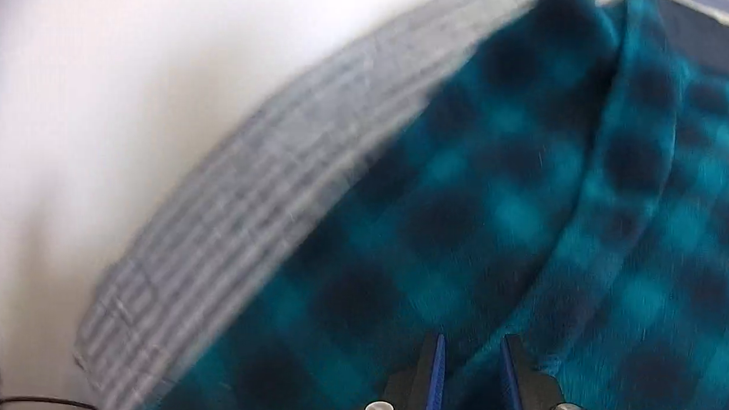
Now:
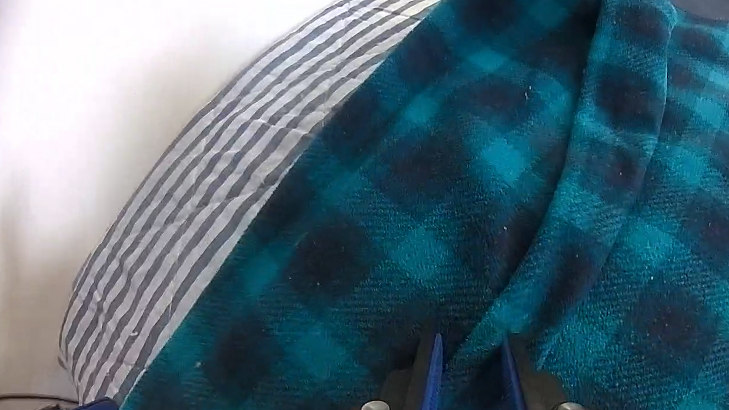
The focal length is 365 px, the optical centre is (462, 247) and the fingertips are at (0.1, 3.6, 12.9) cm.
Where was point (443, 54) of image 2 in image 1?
[467, 111]
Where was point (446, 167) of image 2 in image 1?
[462, 222]
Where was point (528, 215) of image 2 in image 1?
[536, 262]
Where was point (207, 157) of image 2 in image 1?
[236, 185]
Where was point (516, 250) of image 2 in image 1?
[522, 289]
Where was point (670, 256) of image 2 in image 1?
[661, 316]
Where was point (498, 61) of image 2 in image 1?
[518, 119]
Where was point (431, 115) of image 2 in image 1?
[452, 171]
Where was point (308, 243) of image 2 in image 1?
[334, 279]
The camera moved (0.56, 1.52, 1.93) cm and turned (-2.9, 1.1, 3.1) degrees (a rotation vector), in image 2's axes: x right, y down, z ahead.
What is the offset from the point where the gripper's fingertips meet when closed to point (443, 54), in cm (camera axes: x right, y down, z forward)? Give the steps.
Same point in image 1: (467, 111)
Lens distortion: too large to triangulate
Depth by eye ≈ 18.7 cm
Right of the camera ≈ -1.1 cm
Down from the camera ≈ -11.0 cm
From the fingertips = (right, down, depth) - fingertips = (-1.1, -11.0, 18.7) - (0.1, 3.6, 12.9) = (-1.2, -14.6, 5.8) cm
If I closed now, would that point be between the fingertips? no
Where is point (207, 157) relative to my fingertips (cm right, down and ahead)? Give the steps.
Same point in image 1: (236, 185)
Lens distortion: too large to triangulate
Depth by eye ≈ 21.1 cm
Right of the camera ≈ -18.5 cm
Down from the camera ≈ -6.6 cm
From the fingertips = (right, down, depth) - fingertips = (-18.5, -6.6, 21.1) - (0.1, 3.6, 12.9) = (-18.6, -10.2, 8.2) cm
If I closed now, would that point be between the fingertips? no
